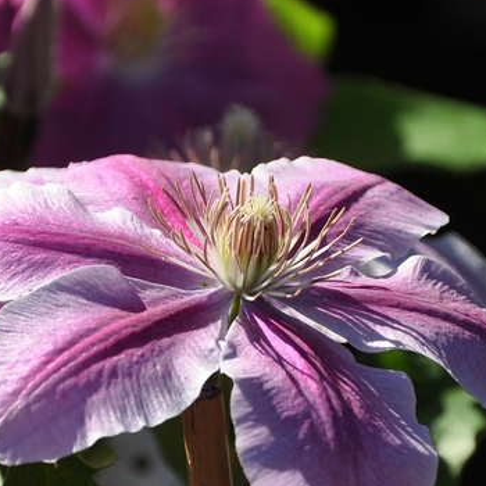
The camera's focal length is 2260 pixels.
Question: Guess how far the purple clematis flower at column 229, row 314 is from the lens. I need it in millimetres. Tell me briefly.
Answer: Somewhere near 472 millimeters.

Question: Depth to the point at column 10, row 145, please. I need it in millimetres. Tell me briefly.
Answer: Close to 663 millimeters.

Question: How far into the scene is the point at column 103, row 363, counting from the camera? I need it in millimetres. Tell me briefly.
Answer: Around 436 millimeters.

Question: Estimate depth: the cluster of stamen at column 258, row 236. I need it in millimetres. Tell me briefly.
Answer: Close to 472 millimeters.

